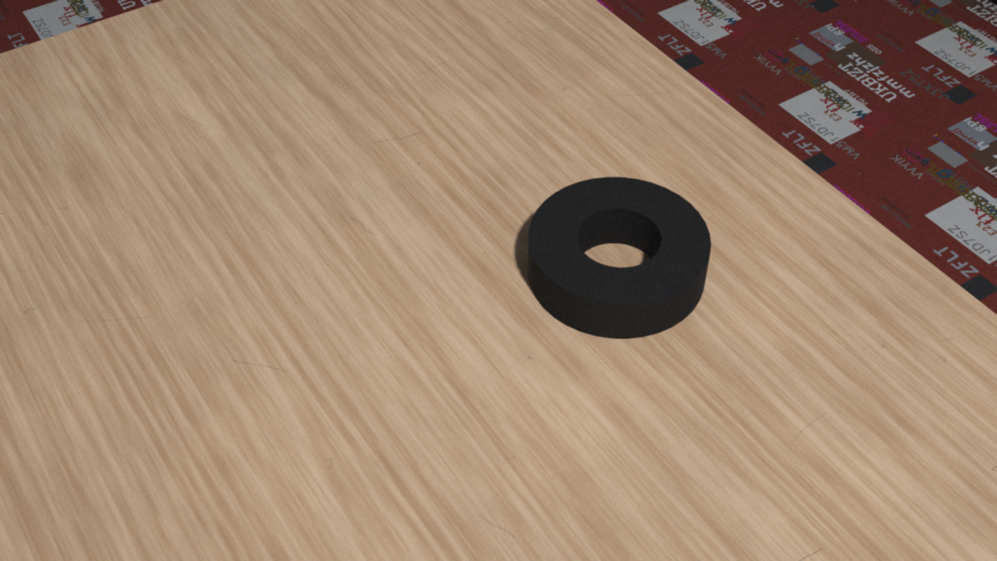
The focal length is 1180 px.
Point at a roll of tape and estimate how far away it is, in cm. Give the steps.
Pixel: (611, 289)
Edge pixels: (528, 255), (708, 260)
Apparent size = √((708 - 528)² + (260 - 255)²) = 180 px
Real size ≈ 6.7 cm
Depth = focal length × real size / apparent size = 1180 × 6.7 / 180 = 43.9 cm
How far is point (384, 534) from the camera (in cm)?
38.1
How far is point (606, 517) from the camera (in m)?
0.385
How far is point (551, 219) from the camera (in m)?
0.455
